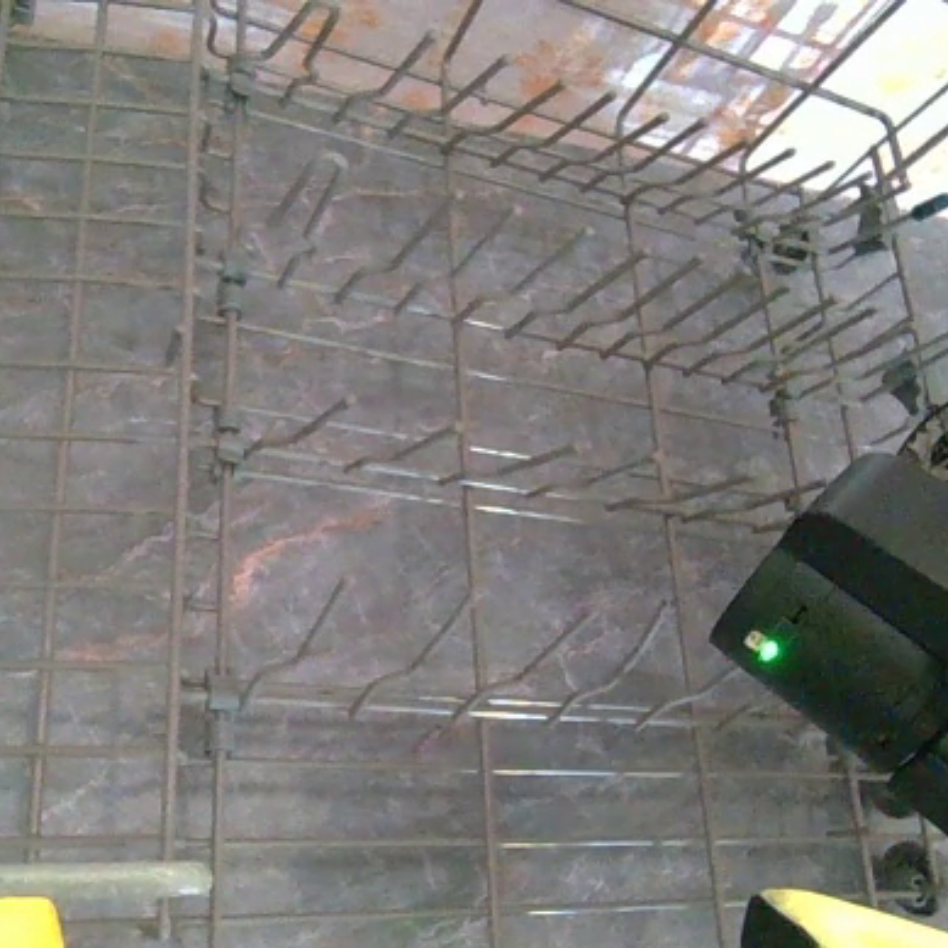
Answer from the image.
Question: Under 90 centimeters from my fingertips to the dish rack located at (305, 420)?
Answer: yes

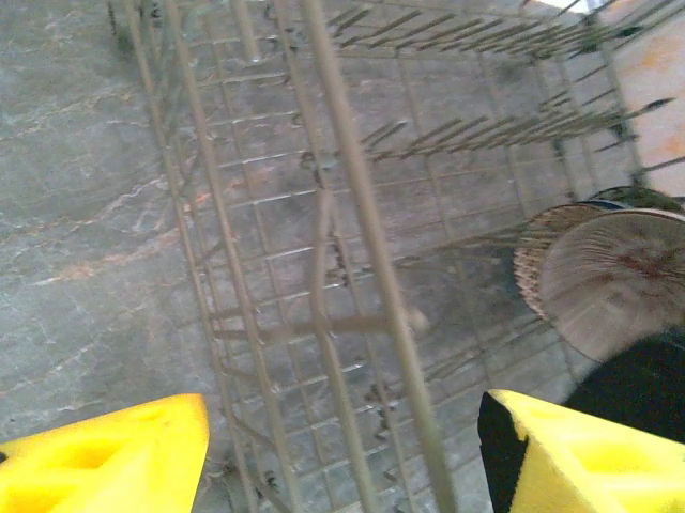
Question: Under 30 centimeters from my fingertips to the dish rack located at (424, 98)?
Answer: no

